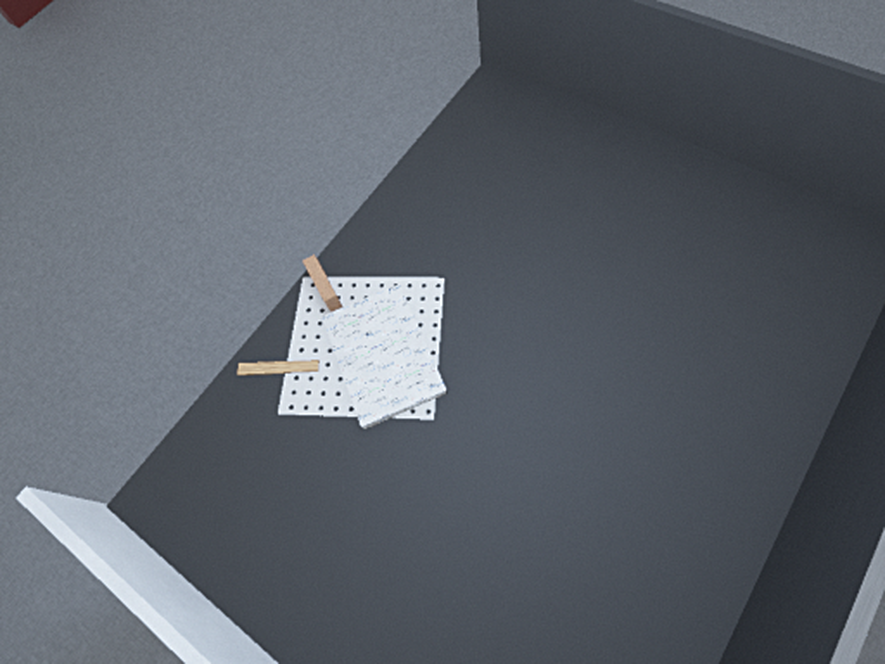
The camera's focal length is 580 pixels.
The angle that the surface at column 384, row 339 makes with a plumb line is 90 deg.
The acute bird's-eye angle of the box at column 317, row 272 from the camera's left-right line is 61 deg.
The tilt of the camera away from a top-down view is 25 deg.
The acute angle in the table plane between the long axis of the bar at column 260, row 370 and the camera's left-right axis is 1 deg.
